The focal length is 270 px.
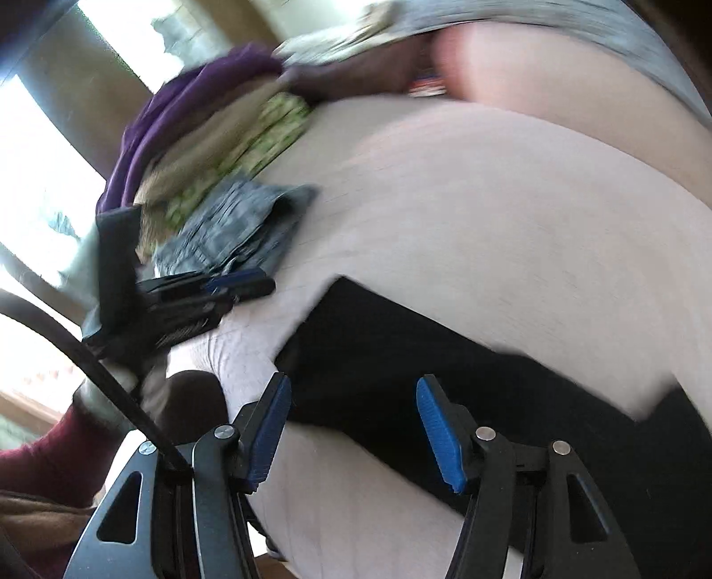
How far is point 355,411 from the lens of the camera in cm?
21.1

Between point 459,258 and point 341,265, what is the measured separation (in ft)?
0.422

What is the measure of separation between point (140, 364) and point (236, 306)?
0.203 metres

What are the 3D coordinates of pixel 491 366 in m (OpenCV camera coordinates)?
(0.104, 0.044, 0.182)

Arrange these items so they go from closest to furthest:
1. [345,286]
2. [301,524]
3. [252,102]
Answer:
[301,524] < [345,286] < [252,102]

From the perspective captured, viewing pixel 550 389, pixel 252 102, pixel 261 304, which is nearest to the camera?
pixel 550 389

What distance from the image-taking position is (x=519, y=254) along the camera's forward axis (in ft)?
0.722

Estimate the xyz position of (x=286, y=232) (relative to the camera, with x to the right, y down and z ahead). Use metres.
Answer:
(-0.084, -0.096, 0.337)

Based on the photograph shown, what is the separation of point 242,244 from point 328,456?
0.278 meters

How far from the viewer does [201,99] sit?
1.264 feet

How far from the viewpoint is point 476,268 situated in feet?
0.768

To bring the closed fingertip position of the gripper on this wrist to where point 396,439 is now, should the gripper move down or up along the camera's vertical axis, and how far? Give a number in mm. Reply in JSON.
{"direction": "down", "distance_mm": 65}

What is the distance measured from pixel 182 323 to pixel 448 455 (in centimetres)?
18.7

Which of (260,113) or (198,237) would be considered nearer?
(198,237)

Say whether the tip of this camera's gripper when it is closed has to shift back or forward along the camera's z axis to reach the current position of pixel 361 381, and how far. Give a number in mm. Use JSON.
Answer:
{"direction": "forward", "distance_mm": 89}

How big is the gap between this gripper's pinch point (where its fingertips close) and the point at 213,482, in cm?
8.5

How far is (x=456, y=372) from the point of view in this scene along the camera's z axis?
19.1cm

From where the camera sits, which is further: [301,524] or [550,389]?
[301,524]

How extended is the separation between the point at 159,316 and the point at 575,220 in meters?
0.391

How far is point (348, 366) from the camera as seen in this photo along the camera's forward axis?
23.1 cm

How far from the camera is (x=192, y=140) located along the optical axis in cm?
41.2

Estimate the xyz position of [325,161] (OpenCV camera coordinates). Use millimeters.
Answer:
(-49, -272, 456)

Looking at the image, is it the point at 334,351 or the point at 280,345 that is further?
the point at 280,345

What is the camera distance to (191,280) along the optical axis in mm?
238

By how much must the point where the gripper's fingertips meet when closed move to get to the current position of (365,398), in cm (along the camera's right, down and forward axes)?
(1.0, 3.7, 8.1)

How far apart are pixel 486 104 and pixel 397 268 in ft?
1.436

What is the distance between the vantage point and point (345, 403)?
0.216m
